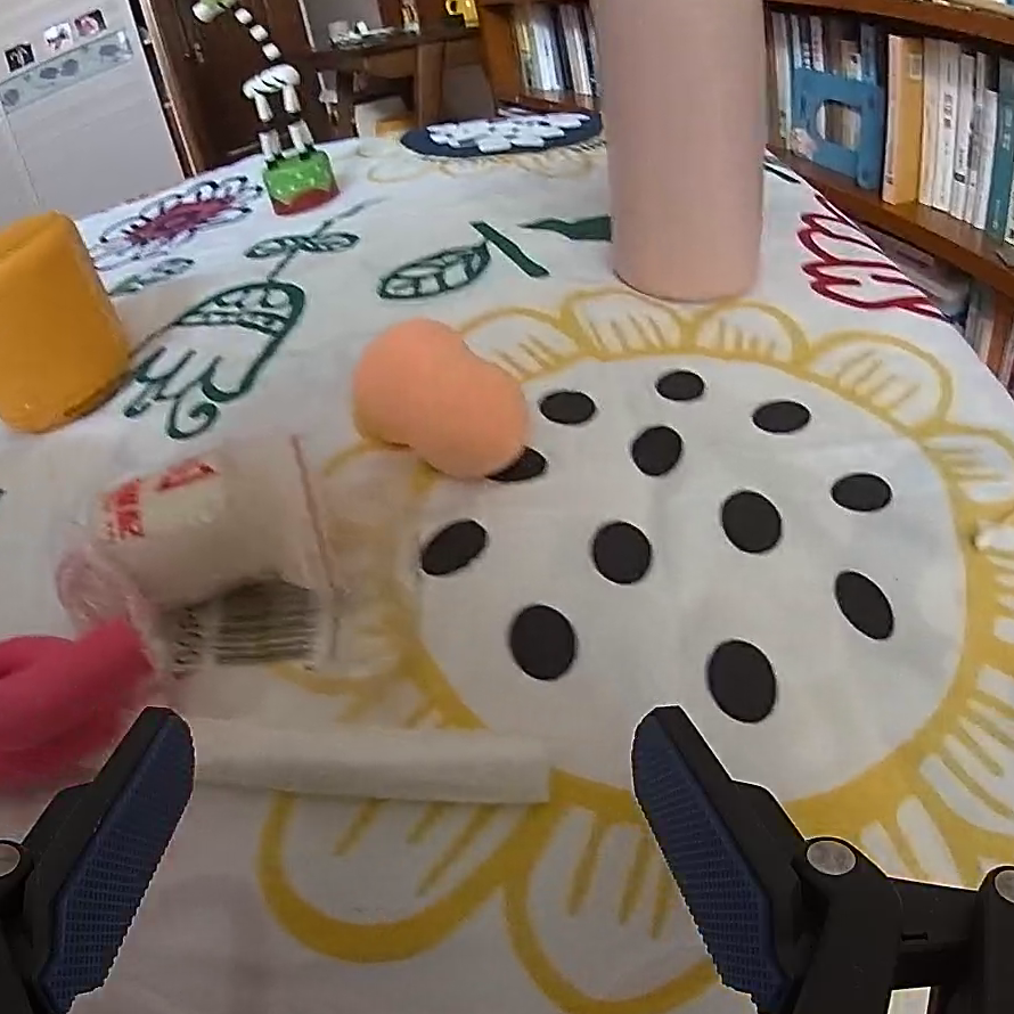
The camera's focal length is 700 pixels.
**What's the orange sponge @ (436, 403)'s width? Round it.**
That'd be about 0.03 metres.

**Tell me the distance from the viewpoint to the tall pink flask @ (681, 101). Round it.**
0.20 metres from the camera.

**distance from the white roll @ (197, 557) to the white foam stick @ (379, 768)? Round it.**
Somewhere around 0.07 metres.

**What's the 3D distance the pink foam twist @ (26, 694) to the orange cup @ (32, 324)? Round it.**
They're about 0.18 metres apart.

